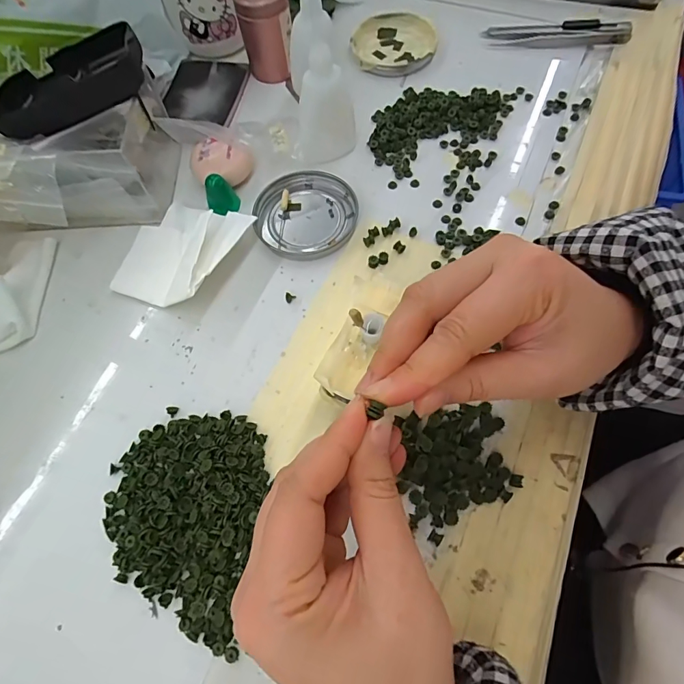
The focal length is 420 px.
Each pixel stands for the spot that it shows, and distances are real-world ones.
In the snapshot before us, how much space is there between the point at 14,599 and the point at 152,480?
96 millimetres

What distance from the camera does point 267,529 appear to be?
141 mm

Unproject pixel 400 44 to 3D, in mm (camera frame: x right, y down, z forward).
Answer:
(56, -285, 407)

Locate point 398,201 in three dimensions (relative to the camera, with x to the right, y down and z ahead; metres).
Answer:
(0.044, -0.110, 0.330)

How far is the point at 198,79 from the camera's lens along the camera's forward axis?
39.8 cm

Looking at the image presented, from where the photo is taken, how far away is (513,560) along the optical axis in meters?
0.227

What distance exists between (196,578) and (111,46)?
13.30 inches

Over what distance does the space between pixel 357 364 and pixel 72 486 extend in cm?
19.0

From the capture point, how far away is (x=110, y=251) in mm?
329

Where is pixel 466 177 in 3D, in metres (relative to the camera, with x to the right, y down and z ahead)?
(0.099, -0.131, 0.335)

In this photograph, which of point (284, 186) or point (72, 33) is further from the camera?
point (72, 33)

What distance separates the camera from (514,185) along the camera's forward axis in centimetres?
33.1

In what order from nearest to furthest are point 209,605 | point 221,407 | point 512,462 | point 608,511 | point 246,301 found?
1. point 209,605
2. point 512,462
3. point 221,407
4. point 246,301
5. point 608,511

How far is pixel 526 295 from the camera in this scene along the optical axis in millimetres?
161

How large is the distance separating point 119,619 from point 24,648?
0.053m

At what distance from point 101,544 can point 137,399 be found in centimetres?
8.7

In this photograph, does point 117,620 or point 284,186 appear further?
point 284,186

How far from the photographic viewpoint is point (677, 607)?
0.624 ft

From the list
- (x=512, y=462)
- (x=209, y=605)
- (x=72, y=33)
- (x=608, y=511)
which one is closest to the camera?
(x=209, y=605)

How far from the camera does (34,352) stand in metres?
0.296

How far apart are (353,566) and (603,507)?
292mm

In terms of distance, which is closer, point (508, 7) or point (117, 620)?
point (117, 620)

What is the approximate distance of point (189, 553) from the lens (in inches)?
9.08
